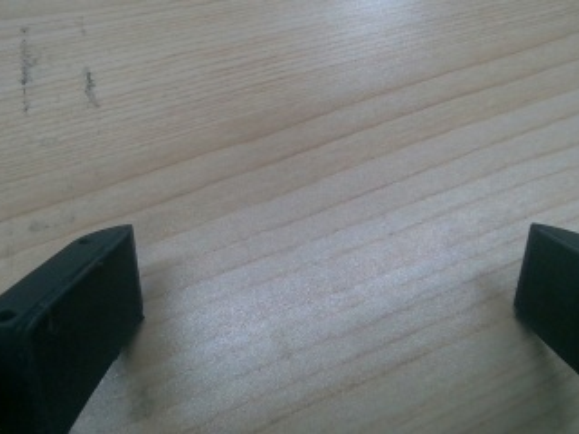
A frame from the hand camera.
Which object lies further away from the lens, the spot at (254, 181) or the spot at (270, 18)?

The spot at (270, 18).

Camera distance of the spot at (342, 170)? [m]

0.117 m.

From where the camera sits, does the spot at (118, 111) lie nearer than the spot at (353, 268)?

Nope.

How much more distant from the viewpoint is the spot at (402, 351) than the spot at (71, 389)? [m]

0.030 m.

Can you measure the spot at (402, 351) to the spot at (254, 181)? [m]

0.060 m.

